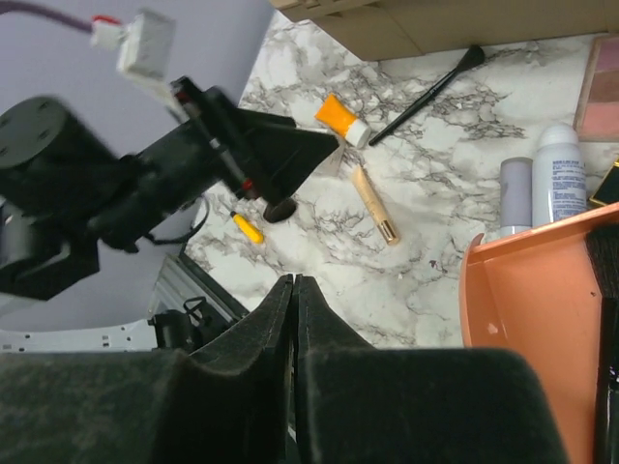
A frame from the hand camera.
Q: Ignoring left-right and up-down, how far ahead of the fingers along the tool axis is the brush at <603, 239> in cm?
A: 4.2
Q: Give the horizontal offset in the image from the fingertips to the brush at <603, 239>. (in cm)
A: 15.7 right
